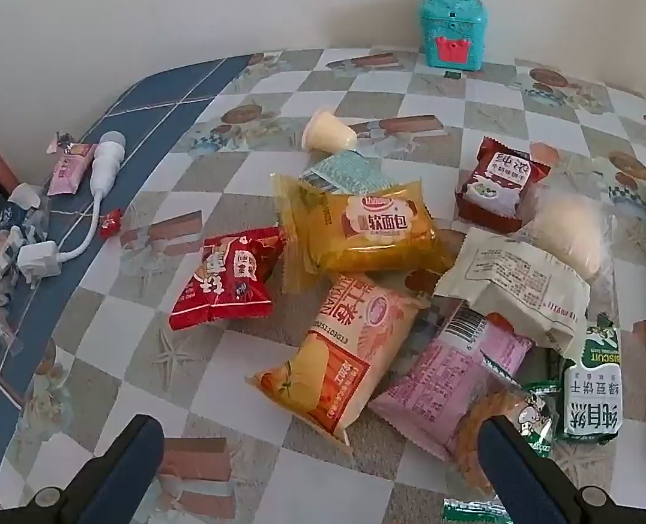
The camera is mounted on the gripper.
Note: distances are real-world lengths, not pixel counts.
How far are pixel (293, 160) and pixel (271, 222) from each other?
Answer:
Around 7.7 cm
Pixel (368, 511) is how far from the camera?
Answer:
Around 15.9 cm
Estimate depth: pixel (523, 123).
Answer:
Around 32.0 cm
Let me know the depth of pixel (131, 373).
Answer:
Around 23.5 cm
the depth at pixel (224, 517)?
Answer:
Around 16.7 cm
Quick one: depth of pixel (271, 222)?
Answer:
Around 29.2 cm
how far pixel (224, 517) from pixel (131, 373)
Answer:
Around 12.6 cm
